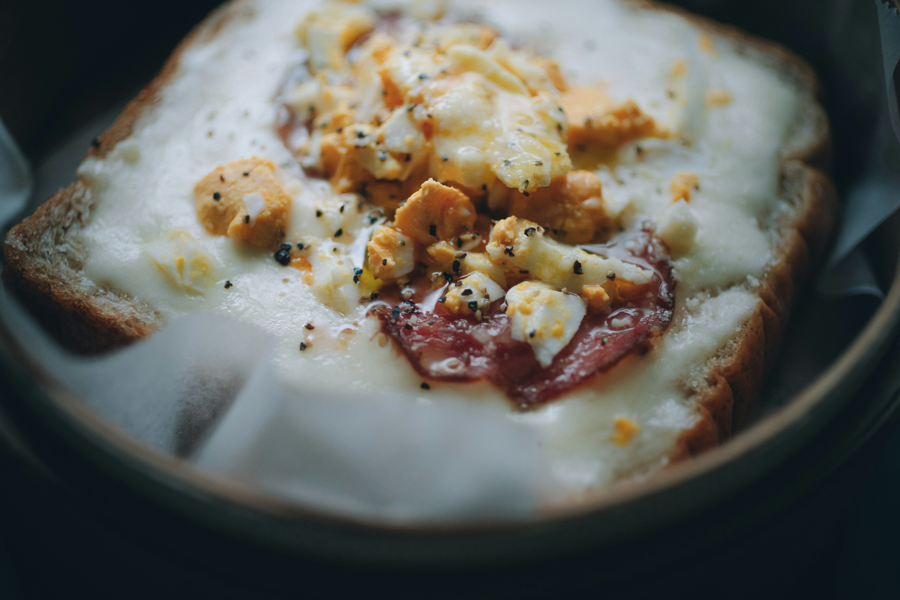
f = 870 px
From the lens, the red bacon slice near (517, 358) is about 134 mm away.
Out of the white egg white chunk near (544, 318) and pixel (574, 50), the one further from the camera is pixel (574, 50).
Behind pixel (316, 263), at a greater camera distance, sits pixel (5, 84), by 30 mm.
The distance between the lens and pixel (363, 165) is 151 mm.
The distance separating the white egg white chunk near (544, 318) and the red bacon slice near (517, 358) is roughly 8 mm.
